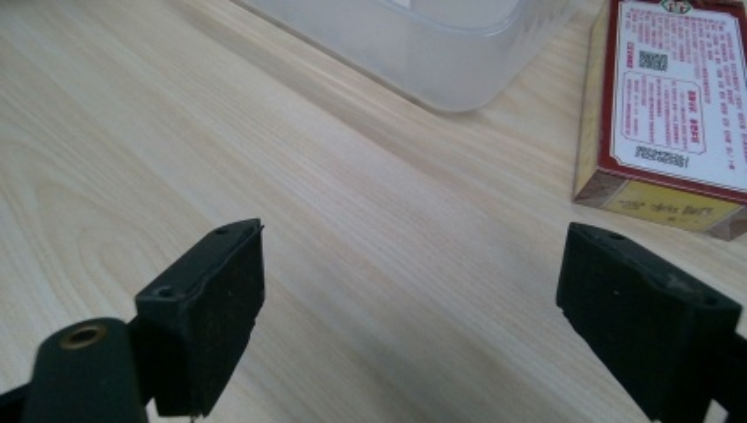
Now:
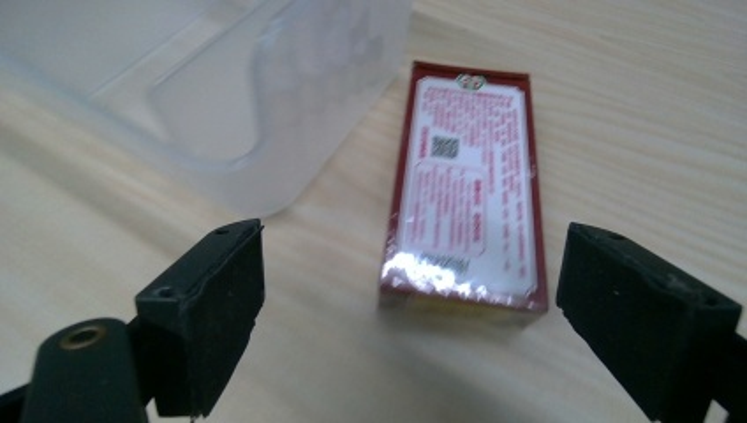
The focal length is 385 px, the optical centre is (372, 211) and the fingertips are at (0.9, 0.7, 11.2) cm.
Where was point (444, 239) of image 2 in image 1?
[660, 137]
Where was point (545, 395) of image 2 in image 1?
out of view
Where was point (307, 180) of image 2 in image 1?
[501, 87]
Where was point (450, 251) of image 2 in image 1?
[667, 147]
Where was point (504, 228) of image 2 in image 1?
[725, 133]
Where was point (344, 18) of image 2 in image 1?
out of view
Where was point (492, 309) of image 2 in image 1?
[713, 203]
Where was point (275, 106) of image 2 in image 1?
out of view
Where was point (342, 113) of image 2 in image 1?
[538, 29]
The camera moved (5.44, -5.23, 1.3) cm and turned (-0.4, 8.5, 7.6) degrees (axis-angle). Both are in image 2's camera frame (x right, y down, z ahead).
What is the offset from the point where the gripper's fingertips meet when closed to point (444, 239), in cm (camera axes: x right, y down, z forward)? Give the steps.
Match in image 1: (660, 137)
Lens distortion: small
With the camera's turn undone = (660, 137) rotated by (0.4, -8.5, -7.6) degrees = (569, 110)
Parallax in y = 110 − 239 = -129 px
Pixels from centre = 110 − 211 = -101 px
Depth = (focal length × move down − pixels from centre × move ahead) / parallax = (385 × (-5.23) − (-101) × 1.3) / (-129) = (-2013.55 − (-131.3)) / (-129) = -1882.25 / (-129) = 14.6 cm
Right of the camera = (x − centre x) × depth / focal length = (444 − 372) × 14.6 / 385 = 2.7 cm
Down from the camera = (y − centre y) × depth / focal length = (239 − 211) × 14.6 / 385 = 1.1 cm
From the fingertips = (right, down, depth) − fingertips = (2.7, 1.1, 14.6) − (0.9, 0.7, 11.2) = (1.8, 0.4, 3.4) cm
Would closing now pinch that exact spot? no
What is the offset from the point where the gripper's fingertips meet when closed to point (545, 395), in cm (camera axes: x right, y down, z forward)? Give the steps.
Match in image 1: out of view, so can't triangulate
Depth by eye ≈ 13.8 cm
Right of the camera = (x − centre x) × depth / focal length = (545 − 372) × 13.8 / 385 = 6.2 cm
Down from the camera = (y − centre y) × depth / focal length = (395 − 211) × 13.8 / 385 = 6.6 cm
From the fingertips = (right, down, depth) − fingertips = (6.2, 6.6, 13.8) − (0.9, 0.7, 11.2) = (5.3, 5.9, 2.6) cm
Would closing now pinch that exact spot? no
